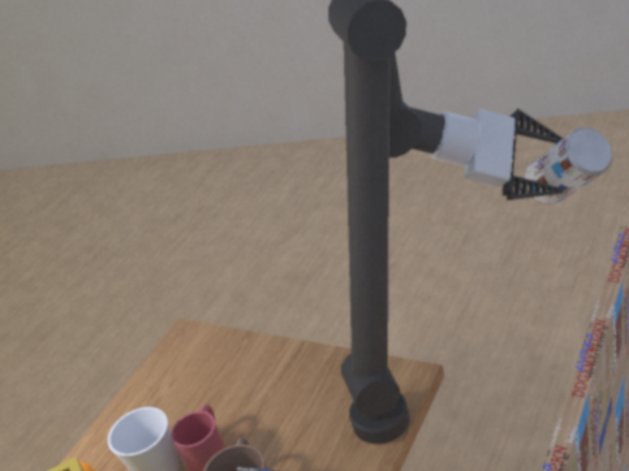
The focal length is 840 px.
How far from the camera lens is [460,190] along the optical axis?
2.927m

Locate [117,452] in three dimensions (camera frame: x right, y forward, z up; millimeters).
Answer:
(-286, 1218, -316)

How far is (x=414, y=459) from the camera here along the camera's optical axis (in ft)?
6.695

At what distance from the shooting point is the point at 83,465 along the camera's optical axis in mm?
1277

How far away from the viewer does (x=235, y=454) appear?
1196mm

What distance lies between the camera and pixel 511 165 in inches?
42.47

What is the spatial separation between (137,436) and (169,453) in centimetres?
7.3

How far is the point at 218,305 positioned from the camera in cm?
272.4

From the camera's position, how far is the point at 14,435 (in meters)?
2.452

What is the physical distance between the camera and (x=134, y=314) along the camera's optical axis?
9.155 feet

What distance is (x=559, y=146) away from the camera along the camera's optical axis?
1.075 m

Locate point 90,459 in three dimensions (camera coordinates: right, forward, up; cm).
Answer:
(-36.2, 135.3, -36.4)

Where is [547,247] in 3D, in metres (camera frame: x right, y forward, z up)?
(0.721, 2.568, -0.038)
